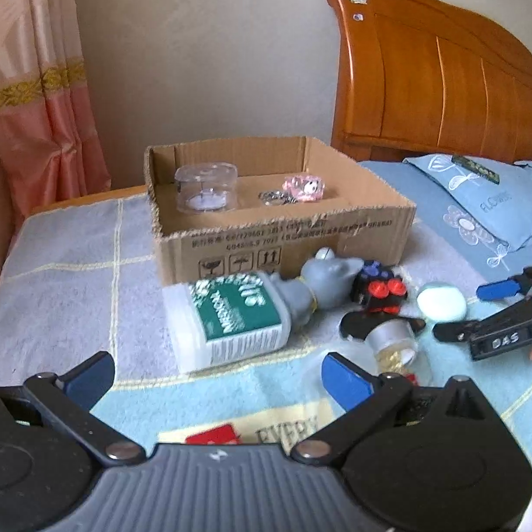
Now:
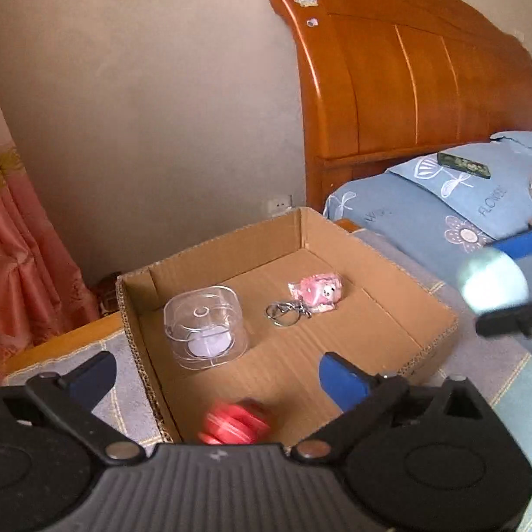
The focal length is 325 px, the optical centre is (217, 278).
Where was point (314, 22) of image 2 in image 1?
[360, 17]
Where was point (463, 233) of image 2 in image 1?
[462, 221]
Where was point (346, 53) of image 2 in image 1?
[384, 49]
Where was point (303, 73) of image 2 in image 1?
[342, 59]
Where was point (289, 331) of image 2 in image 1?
[274, 208]
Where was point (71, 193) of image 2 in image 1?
[118, 119]
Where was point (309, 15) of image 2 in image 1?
[357, 11]
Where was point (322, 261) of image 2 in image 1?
hidden
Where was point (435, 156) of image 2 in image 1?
[451, 156]
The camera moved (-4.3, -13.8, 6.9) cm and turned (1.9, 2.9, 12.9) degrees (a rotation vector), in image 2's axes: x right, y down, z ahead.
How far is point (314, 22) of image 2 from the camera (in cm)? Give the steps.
In image 1: (360, 17)
Lens distortion: too large to triangulate
Estimated depth: about 59.4 cm
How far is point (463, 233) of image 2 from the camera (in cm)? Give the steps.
In image 1: (462, 221)
Lens distortion: too large to triangulate
Estimated depth: about 57.7 cm
